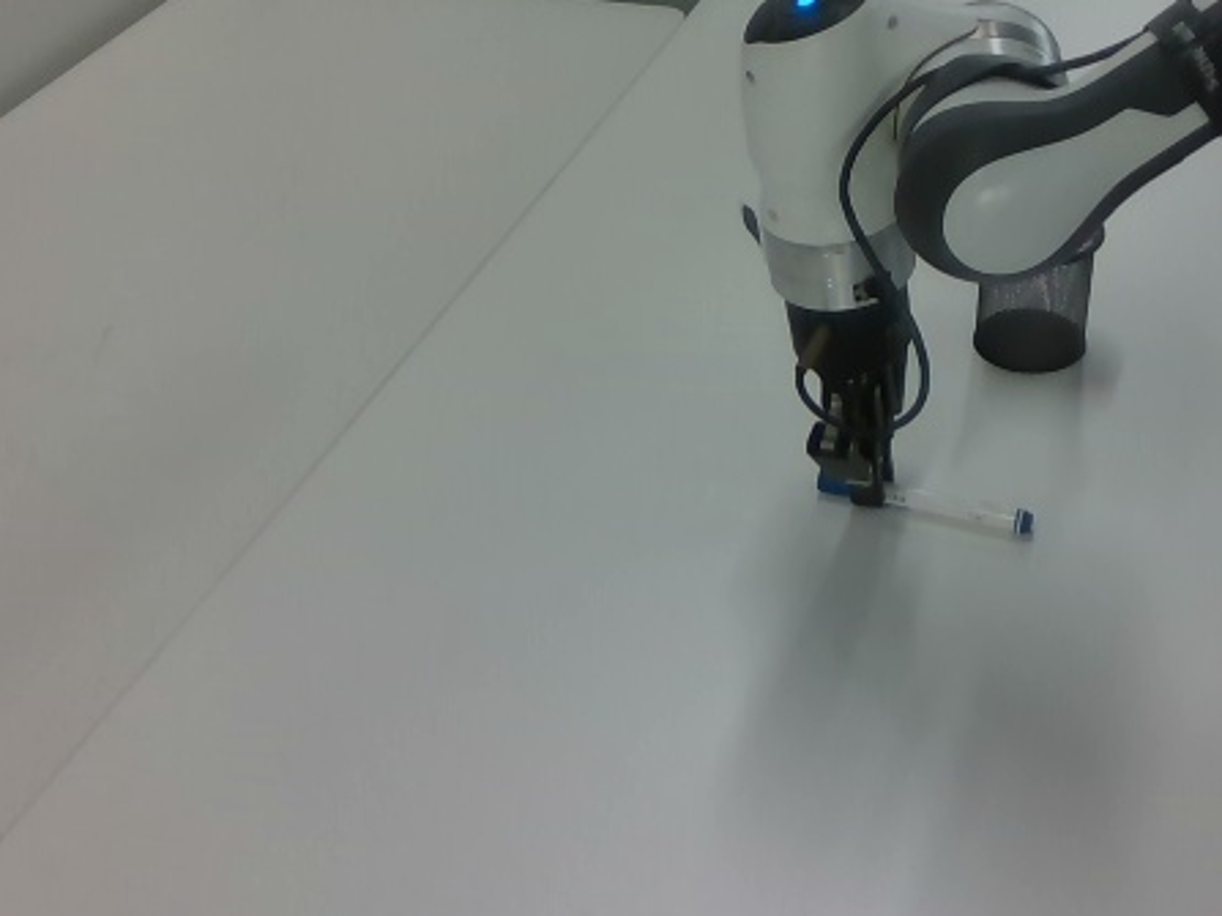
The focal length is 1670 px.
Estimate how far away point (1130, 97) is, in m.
0.792
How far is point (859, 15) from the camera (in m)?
0.863
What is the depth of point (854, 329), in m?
0.976
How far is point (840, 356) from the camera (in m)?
0.990
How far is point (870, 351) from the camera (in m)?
0.987
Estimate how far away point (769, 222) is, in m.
0.947
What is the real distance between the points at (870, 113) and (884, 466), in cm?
29.1
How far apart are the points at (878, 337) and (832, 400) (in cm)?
5.4
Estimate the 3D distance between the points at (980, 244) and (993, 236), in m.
0.008
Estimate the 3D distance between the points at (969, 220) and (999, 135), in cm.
4.3
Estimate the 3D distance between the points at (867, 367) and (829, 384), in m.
0.026
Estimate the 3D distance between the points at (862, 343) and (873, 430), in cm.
8.0
